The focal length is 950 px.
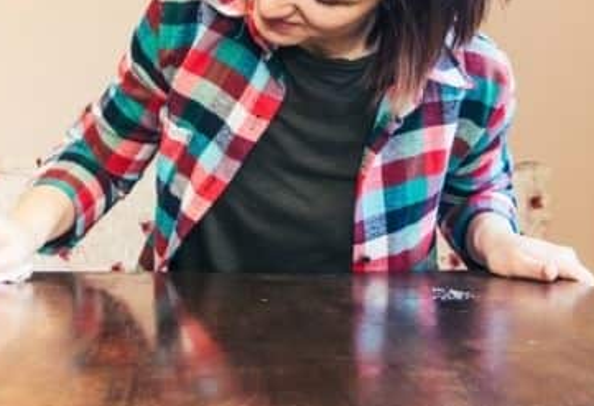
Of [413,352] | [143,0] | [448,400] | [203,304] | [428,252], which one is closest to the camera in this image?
[448,400]

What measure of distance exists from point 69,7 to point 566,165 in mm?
1130

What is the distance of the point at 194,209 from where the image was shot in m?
1.04

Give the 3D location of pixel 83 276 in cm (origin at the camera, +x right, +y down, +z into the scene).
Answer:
(-20, 7, 94)

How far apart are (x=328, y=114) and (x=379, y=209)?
119 mm

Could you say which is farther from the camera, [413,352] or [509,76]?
[509,76]

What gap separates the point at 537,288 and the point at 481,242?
0.16m

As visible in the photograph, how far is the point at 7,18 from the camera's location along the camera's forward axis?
77.6 inches

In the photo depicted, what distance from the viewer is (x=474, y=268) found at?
1.08 m

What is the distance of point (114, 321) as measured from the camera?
0.70 metres

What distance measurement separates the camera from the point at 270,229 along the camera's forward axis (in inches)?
41.4

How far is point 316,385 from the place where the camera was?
51 centimetres

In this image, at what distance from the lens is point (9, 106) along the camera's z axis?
6.54ft

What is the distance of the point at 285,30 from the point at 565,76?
134 centimetres

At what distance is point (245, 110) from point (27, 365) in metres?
0.51

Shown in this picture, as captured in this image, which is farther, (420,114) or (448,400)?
(420,114)

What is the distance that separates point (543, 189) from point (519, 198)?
0.06 m

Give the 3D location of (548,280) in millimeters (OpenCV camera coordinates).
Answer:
(248, 77, 929)

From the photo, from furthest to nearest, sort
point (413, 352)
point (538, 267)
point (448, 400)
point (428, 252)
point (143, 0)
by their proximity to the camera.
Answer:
point (143, 0)
point (428, 252)
point (538, 267)
point (413, 352)
point (448, 400)

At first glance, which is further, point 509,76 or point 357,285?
point 509,76

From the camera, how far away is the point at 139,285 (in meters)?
0.88

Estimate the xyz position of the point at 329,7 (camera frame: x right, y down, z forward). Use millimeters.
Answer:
(31, -184, 891)

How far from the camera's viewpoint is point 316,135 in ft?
3.44
